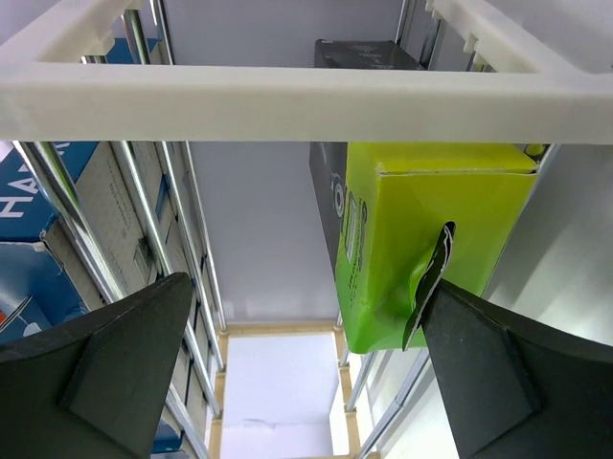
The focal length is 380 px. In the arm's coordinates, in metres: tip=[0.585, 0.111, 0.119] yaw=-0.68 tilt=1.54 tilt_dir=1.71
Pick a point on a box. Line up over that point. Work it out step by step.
Box: pixel (405, 188)
Spot straight below the gripper: (297, 275)
Gap right in the image ≈ 0.031 m
Gap up in the image ≈ 0.034 m
Image right, in the arm's axes = (cos(yaw), sin(yaw)) = (cos(-0.68), sin(-0.68)) = (0.778, -0.629)
Image up, in the arm's axes = (-sin(yaw), cos(yaw)) = (0.629, 0.778)
Move = gap right × image right + gap up × image up = 0.031 × (0.778, -0.629) + 0.034 × (0.629, 0.778) = (0.046, 0.007) m
Target = tip + move = (0.585, 0.111) + (0.046, 0.007) = (0.631, 0.118) m
Distance to move = √(0.046² + 0.007²) = 0.047 m
Lined up before the move (within 0.02 m)? 0.047 ≥ 0.02, so no
